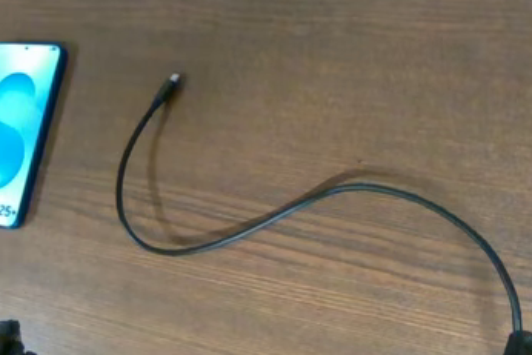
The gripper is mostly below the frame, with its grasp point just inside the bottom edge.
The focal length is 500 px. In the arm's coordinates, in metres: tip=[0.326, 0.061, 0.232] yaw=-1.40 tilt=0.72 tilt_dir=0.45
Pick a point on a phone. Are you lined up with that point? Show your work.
Phone: at (26, 68)
Going straight down, the gripper lands at: (355, 318)
Error right in the picture ≈ -0.271 m
Error up in the picture ≈ 0.201 m
Picture right, in the arm's axes = (cos(yaw), sin(yaw)) = (cos(-1.40), sin(-1.40)) = (0.170, -0.985)
Picture up, in the arm's axes = (-sin(yaw), cos(yaw)) = (0.985, 0.170)
Move = error right × picture right + error up × picture up = -0.271 × (0.170, -0.985) + 0.201 × (0.985, 0.170) = (0.152, 0.301) m
New position = tip + move = (0.326, 0.061) + (0.152, 0.301) = (0.478, 0.362) m
Length of the move = √(0.152² + 0.301²) = 0.337 m
Lined up (within 0.02 m)? 0.337 ≥ 0.02, so no
